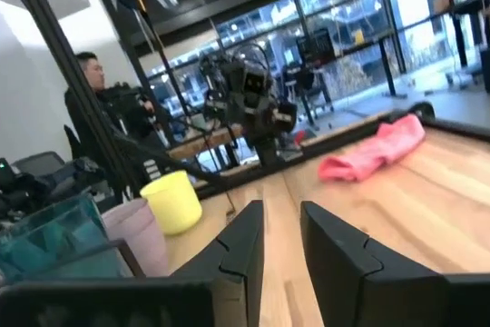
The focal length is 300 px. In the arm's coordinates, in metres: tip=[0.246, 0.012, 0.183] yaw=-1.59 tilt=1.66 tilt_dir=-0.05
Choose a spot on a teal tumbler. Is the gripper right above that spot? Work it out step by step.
Teal tumbler: pixel (55, 234)
Where the gripper would land: below the picture
Gap right in the picture ≈ -0.218 m
Gap up in the picture ≈ 0.141 m
Picture right, in the arm's axes = (cos(yaw), sin(yaw)) = (cos(-1.59), sin(-1.59)) = (-0.019, -1.000)
Picture up, in the arm's axes = (-sin(yaw), cos(yaw)) = (1.000, -0.019)
Move = gap right · picture right + gap up · picture up = -0.218 · (-0.019, -1.000) + 0.141 · (1.000, -0.019) = (0.145, 0.215) m
Target = tip + move = (0.246, 0.012) + (0.145, 0.215) = (0.391, 0.227) m
Distance to move = √(0.145² + 0.215²) = 0.259 m
Lined up (within 0.02 m)? 0.259 ≥ 0.02, so no
